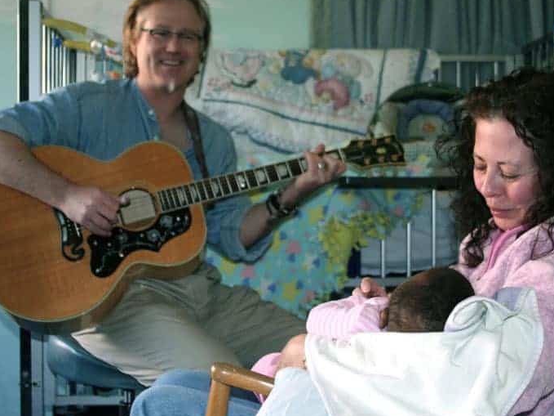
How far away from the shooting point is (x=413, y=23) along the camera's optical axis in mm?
3516

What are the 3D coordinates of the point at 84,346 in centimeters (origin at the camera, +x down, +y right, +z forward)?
(34, -47, 219)

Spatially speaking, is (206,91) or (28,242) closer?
(28,242)

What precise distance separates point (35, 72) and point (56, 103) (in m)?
0.52

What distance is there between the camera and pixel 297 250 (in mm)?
3018

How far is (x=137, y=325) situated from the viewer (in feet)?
6.88

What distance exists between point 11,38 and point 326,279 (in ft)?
4.95

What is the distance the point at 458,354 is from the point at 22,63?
6.47ft

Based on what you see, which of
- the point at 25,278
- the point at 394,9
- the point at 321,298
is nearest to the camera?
the point at 25,278

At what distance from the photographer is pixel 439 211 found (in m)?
3.08

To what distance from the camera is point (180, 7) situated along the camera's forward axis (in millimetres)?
2452

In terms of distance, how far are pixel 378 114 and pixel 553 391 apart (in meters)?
1.96

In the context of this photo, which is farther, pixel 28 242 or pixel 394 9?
pixel 394 9

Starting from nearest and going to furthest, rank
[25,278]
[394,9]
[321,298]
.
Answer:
[25,278], [321,298], [394,9]

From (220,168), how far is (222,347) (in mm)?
618

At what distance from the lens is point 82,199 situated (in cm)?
217

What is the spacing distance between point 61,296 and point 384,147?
96 centimetres

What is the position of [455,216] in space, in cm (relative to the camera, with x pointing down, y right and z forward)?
(1, 32, 161)

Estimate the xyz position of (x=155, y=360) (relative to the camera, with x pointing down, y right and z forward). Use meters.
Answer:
(0.35, -0.28, 2.06)

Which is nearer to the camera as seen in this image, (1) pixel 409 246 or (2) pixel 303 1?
(1) pixel 409 246

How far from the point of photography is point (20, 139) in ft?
7.20

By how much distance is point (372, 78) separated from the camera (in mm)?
3065

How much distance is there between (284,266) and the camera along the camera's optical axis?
302 centimetres
